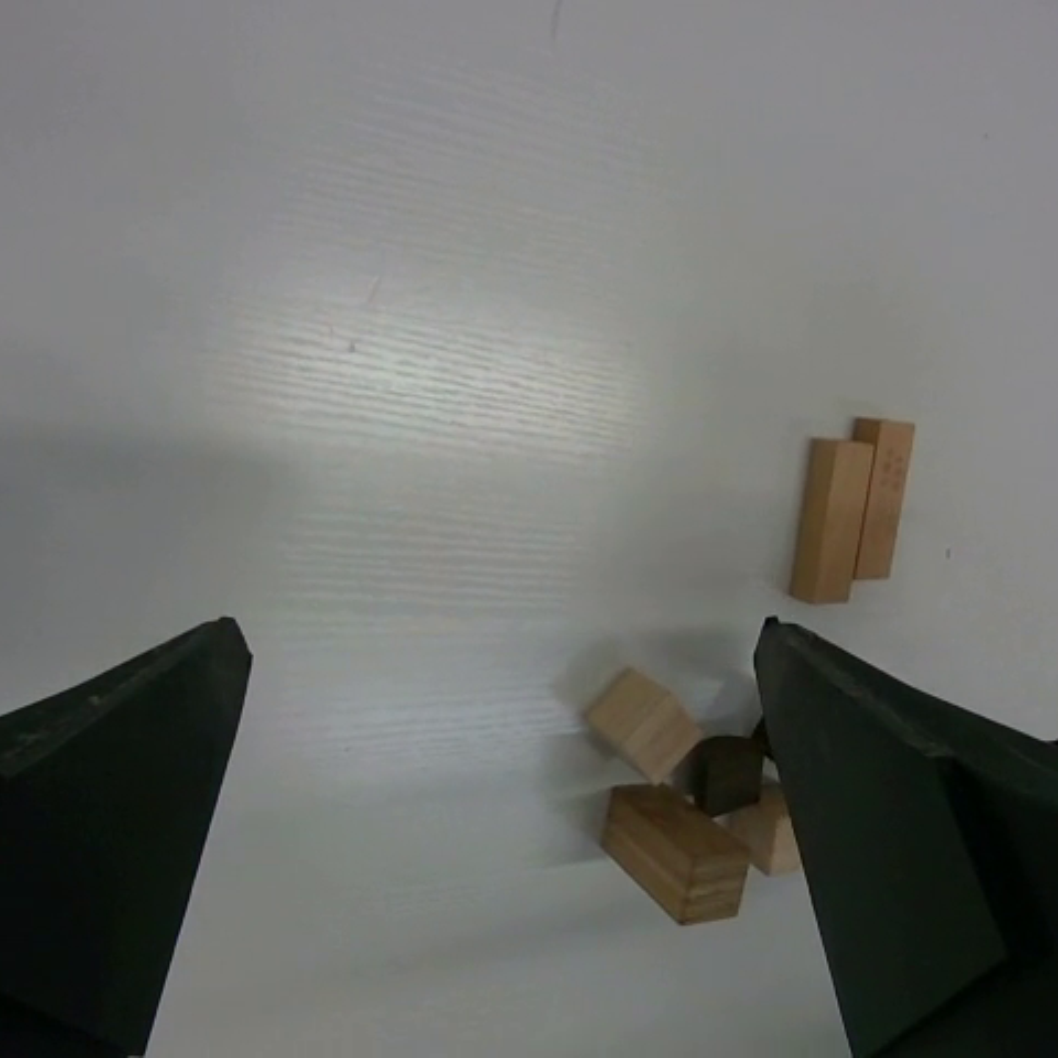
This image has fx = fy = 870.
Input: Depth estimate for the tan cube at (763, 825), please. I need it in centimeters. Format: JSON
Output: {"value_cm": 39.6}
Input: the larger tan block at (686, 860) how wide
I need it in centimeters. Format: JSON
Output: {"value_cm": 3.8}
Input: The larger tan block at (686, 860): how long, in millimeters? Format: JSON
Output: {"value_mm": 67}
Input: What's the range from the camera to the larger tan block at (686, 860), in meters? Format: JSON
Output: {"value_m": 0.330}
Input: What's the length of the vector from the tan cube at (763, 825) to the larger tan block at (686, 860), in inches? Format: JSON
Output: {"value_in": 3.2}
